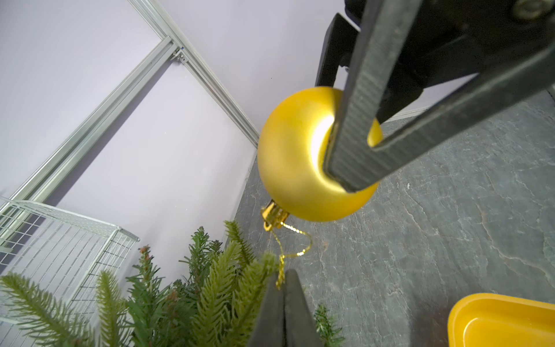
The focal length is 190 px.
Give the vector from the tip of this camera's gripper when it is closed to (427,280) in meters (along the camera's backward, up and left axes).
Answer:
(-0.211, -0.111, -0.233)

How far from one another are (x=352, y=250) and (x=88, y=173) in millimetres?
525

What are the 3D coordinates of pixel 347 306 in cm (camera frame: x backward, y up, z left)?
(-34.1, -22.2, -11.8)

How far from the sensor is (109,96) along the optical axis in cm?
40.1

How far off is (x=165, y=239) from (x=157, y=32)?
49.3 centimetres

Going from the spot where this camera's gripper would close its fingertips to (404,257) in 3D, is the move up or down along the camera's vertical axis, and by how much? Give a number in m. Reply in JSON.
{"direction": "down", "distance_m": 0.090}

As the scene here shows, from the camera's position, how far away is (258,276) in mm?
130

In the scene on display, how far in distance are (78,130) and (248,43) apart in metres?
0.399

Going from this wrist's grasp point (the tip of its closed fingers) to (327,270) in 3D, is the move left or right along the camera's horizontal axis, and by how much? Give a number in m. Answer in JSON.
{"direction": "right", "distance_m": 0.095}

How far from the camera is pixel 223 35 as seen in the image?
0.500 m

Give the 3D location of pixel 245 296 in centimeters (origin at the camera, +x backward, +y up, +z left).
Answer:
(-13.1, -7.9, 2.3)

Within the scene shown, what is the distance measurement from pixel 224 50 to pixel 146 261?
0.531m

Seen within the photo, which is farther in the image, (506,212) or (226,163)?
(226,163)

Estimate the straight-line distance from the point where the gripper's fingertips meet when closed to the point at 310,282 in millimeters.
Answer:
343

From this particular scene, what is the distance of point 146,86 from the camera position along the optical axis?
18.42 inches

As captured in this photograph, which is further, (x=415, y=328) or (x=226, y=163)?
(x=226, y=163)

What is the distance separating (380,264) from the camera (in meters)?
0.350

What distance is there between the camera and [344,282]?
1.192ft

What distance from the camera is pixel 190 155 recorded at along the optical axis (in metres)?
0.548

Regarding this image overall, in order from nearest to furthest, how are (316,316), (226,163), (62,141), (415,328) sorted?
(316,316), (415,328), (62,141), (226,163)

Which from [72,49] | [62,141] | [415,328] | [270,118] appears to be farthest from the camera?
[72,49]

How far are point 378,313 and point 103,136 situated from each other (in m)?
0.591

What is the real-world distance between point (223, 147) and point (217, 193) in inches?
5.68

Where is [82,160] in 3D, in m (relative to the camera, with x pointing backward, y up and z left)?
(-0.360, 0.017, 0.366)

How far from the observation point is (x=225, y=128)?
26.04 inches

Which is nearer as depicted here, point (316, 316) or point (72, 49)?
point (316, 316)

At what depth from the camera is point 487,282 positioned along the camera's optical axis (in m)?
0.274
